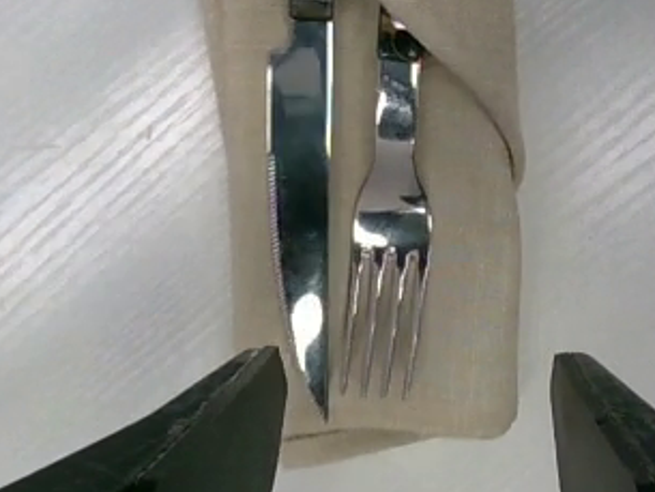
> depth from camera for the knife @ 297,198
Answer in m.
Roughly 0.249 m from the viewpoint.
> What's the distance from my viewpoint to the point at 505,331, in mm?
Estimated at 253 mm.
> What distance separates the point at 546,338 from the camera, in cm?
Maybe 27.5 cm.
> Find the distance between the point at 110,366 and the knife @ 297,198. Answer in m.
Roughly 0.086 m.
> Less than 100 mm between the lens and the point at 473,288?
no
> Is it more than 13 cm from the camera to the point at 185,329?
yes
